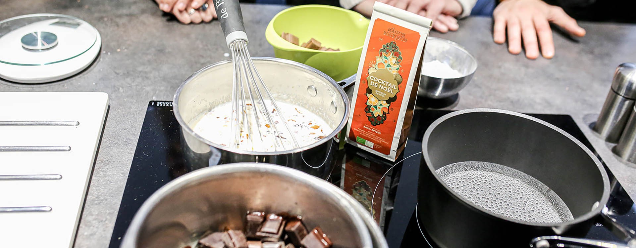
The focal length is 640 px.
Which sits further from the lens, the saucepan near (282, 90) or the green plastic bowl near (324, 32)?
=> green plastic bowl
